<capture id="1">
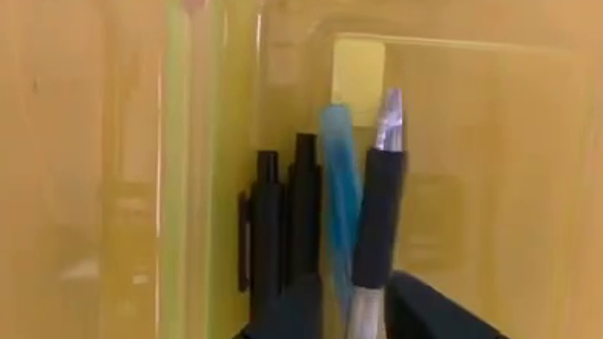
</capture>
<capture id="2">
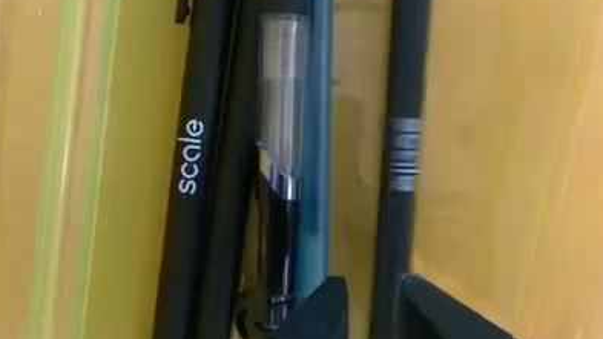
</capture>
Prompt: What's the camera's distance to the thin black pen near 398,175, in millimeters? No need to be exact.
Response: 130 mm

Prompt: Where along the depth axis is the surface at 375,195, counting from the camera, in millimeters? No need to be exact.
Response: 136 mm

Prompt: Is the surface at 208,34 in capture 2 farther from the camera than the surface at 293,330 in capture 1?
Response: Yes

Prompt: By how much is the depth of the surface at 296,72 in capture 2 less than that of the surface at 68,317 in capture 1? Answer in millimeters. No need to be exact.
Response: 23 mm

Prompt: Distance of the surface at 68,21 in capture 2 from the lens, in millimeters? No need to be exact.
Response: 124 mm

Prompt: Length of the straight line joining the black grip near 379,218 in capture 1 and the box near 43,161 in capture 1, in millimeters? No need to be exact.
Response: 96 mm

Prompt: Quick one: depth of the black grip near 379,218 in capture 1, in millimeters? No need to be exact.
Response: 110 mm

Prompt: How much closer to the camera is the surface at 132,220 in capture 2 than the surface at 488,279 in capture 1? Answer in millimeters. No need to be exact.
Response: 34 mm

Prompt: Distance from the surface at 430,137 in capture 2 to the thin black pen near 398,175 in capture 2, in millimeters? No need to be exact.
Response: 18 mm

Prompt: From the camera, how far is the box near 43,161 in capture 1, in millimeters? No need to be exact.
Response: 140 mm

